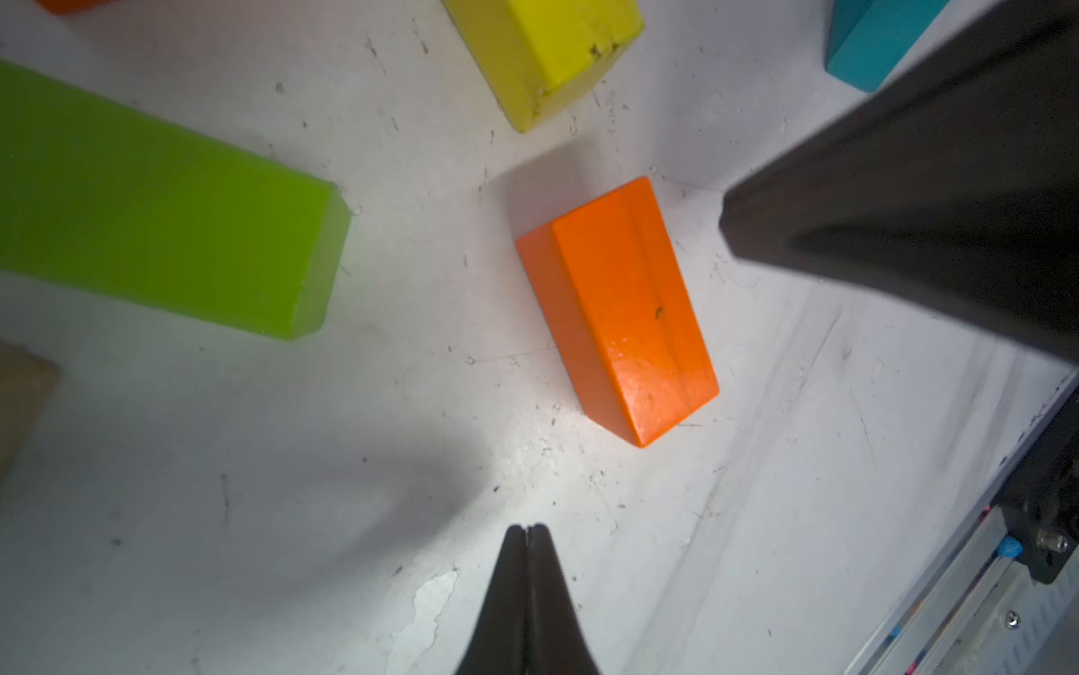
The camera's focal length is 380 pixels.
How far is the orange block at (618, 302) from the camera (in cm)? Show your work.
Actual span: about 5.8 cm
Edge pixels: (580, 208), (670, 428)
Span in the image = sqrt((670 - 580)^2 + (428 - 208)^2) = 238 px
Distance from the camera = focal length * actual span / span in the image = 380 * 5.8 / 238 = 9.3 cm
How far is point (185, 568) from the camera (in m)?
0.094
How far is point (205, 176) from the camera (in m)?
0.066
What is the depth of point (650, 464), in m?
0.137
